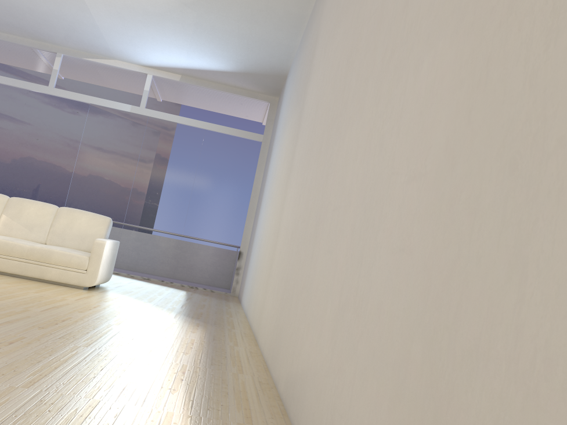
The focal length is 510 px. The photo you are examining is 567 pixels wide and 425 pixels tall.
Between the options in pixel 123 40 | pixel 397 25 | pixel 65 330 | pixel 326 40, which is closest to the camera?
pixel 397 25

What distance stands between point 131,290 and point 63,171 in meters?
8.68

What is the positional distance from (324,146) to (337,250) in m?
1.02

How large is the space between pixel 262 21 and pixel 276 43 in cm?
58

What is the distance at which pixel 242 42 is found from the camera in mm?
7126

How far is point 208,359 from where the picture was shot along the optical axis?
3.21 meters

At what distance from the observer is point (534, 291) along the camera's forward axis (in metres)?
0.74

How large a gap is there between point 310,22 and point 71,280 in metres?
3.81

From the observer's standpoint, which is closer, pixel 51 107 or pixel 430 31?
pixel 430 31

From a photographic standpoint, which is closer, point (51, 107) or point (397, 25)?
point (397, 25)

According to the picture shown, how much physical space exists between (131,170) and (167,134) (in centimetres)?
87

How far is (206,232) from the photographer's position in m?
8.87

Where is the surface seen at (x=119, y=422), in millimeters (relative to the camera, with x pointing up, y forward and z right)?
(-750, 1841, -585)

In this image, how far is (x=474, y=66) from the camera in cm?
111

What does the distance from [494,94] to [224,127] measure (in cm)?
827

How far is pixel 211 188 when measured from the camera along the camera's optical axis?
8942 mm

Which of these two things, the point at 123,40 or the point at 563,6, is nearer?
the point at 563,6

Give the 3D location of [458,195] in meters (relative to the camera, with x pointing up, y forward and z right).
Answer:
(0.03, 1.05, 0.36)

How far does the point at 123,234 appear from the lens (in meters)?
8.70

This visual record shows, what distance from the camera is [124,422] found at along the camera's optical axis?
72.9 inches

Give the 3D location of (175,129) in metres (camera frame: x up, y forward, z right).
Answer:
(1.45, 8.95, -1.88)

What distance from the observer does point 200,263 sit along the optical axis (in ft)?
28.9

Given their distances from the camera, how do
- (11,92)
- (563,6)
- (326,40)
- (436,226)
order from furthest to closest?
1. (11,92)
2. (326,40)
3. (436,226)
4. (563,6)
